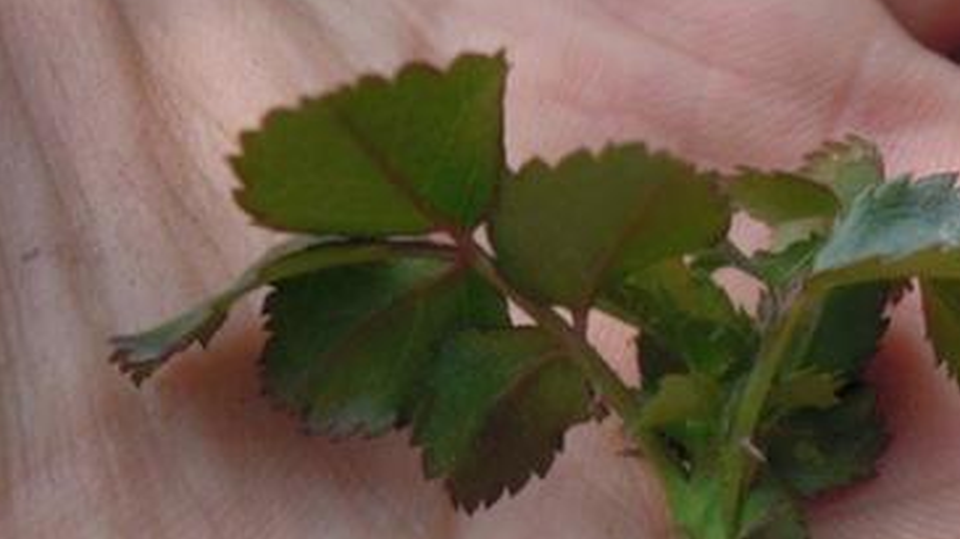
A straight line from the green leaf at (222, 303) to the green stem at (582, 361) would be 2 cm long.
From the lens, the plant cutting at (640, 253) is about 15 cm away.
